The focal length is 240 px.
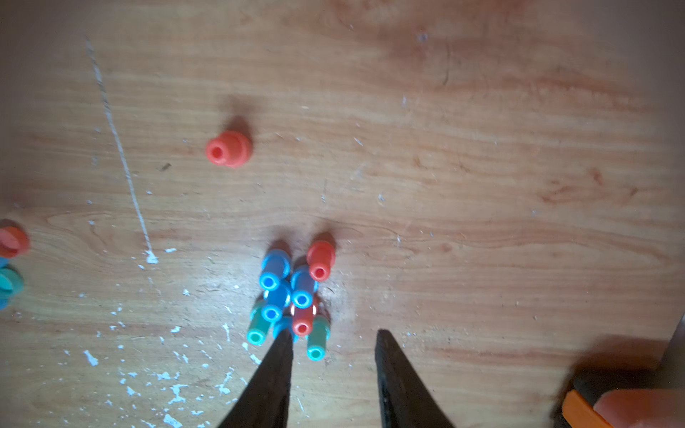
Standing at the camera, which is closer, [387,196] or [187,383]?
[387,196]

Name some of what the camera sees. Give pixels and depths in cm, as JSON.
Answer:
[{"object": "lone red stamp", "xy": [229, 148], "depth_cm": 16.8}]

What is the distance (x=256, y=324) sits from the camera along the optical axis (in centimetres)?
21.2

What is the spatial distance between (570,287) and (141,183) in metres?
0.418

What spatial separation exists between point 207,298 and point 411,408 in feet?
0.768

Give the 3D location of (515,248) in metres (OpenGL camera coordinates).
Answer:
(0.172, -0.036, -0.230)

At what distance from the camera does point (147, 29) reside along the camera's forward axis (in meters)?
0.179

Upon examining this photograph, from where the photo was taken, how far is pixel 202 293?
238 millimetres

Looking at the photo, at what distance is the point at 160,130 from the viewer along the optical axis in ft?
0.650

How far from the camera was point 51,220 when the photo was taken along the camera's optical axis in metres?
0.216

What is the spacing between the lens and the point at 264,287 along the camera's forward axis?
0.197m

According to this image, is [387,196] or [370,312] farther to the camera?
[370,312]

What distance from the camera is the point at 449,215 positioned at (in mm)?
221

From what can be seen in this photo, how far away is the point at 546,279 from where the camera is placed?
0.239 m

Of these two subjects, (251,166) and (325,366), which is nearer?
(251,166)

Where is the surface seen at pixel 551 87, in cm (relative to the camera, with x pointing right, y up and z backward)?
(17.5, 9.1, -19.4)

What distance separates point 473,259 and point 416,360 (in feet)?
0.399

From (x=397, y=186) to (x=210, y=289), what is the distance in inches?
7.94
